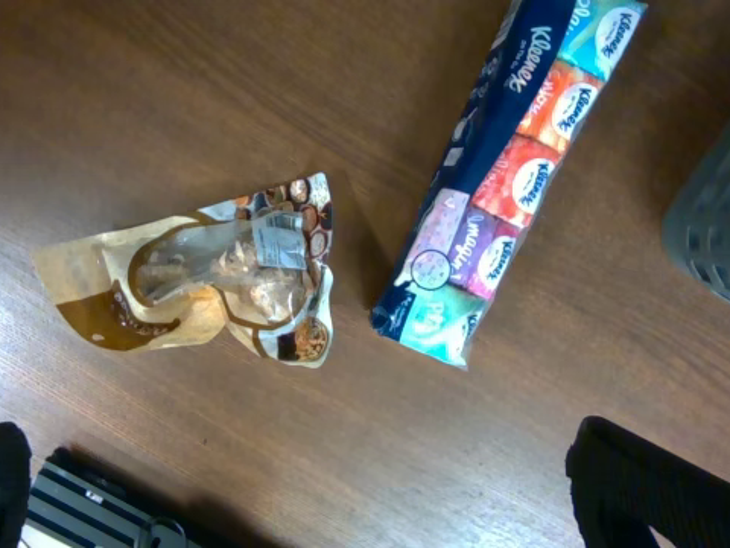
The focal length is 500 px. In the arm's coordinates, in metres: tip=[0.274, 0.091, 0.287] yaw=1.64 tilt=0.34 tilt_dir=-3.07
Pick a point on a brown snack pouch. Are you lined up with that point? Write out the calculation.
Brown snack pouch: at (218, 267)
Going straight down, the gripper lands at: (322, 280)
Offset right in the image: about -0.075 m
Offset up in the image: about 0.008 m
Image right, in the arm's axes = (cos(yaw), sin(yaw)) = (cos(1.64), sin(1.64)) = (-0.069, 0.998)
Image up, in the arm's axes = (-sin(yaw), cos(yaw)) = (-0.998, -0.069)
Move = offset right * image right + offset up * image up = -0.075 * (-0.069, 0.998) + 0.008 * (-0.998, -0.069) = (-0.003, -0.075) m
New position = tip + move = (0.274, 0.091) + (-0.003, -0.075) = (0.271, 0.016) m
Length of the move = sqrt((-0.003)^2 + (-0.075)^2) = 0.075 m
Lined up (within 0.02 m)? 0.075 >= 0.02, so no
